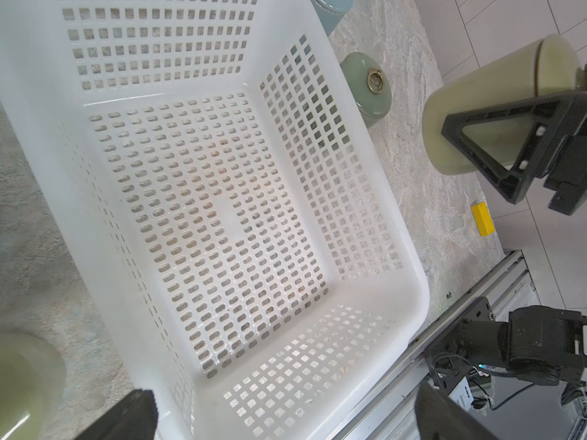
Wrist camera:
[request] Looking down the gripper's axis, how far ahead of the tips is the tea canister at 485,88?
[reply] 185 millimeters
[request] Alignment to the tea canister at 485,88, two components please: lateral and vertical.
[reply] Right 154 millimeters, then up 83 millimeters
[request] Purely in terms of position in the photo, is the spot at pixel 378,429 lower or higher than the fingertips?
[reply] Lower
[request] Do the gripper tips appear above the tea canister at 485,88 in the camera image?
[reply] No
